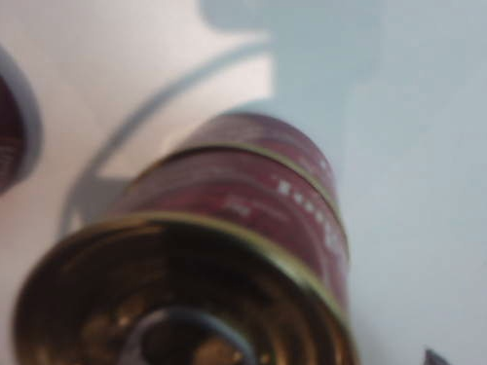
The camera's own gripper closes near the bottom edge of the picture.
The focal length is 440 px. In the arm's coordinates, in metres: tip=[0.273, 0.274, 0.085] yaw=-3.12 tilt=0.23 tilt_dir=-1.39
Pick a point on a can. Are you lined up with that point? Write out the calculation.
Can: pixel (214, 265)
Where the gripper would land: (264, 251)
Error right in the image ≈ -0.001 m
Error up in the image ≈ 0.034 m (measured parallel to the ground, though from here the point appears below the landing spot)
Image right, in the arm's axes = (cos(yaw), sin(yaw)) = (cos(-3.12), sin(-3.12)) = (-1.000, -0.022)
Image up, in the arm's axes = (-sin(yaw), cos(yaw)) = (0.022, -1.000)
Move = error right * image right + error up * image up = -0.001 * (-1.000, -0.022) + 0.034 * (0.022, -1.000) = (0.002, -0.034) m
New position = tip + move = (0.273, 0.274) + (0.002, -0.034) = (0.275, 0.240) m
Distance to move = sqrt(0.002^2 + (-0.034)^2) = 0.034 m
Lined up (within 0.02 m)? 0.034 >= 0.02, so no
